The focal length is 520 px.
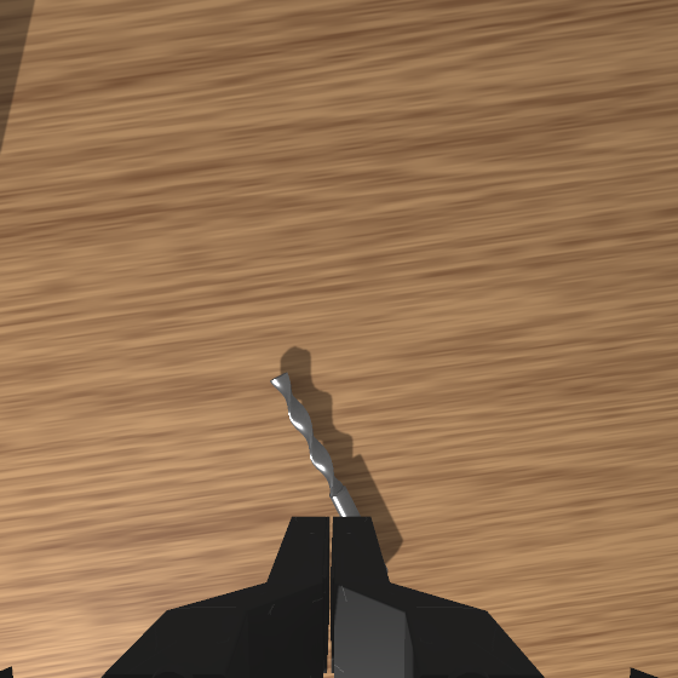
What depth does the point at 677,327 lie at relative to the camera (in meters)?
0.18

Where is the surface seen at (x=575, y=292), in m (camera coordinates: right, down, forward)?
(0.081, -0.016, 0.176)

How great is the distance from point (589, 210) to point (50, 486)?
0.21 metres

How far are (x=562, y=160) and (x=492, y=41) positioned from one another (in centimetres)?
4.3

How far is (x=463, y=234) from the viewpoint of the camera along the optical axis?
171mm

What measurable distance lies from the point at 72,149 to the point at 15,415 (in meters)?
0.09

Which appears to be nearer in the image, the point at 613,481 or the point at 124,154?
the point at 124,154

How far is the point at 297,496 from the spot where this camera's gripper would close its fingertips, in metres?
0.07

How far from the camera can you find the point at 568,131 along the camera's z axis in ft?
0.55

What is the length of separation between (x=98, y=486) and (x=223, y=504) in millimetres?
44

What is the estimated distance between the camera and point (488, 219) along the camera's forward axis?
0.561 ft

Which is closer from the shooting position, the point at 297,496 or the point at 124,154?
the point at 124,154

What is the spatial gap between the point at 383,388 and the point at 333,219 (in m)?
0.06

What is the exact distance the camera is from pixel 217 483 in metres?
0.18

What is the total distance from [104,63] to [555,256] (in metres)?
0.16

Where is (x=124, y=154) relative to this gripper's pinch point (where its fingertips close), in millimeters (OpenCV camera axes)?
(-67, -107, 49)

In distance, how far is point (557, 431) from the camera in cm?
18.5

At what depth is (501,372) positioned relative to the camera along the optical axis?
0.593 ft

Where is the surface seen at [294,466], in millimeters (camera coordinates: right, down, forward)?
(-16, 46, 185)

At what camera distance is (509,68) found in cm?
16.3

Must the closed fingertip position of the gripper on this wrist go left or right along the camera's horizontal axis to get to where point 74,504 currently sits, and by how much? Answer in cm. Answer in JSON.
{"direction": "left", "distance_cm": 9.3}

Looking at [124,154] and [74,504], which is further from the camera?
[74,504]

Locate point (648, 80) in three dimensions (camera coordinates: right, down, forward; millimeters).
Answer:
(99, -83, 165)

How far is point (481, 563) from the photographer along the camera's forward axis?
194 millimetres
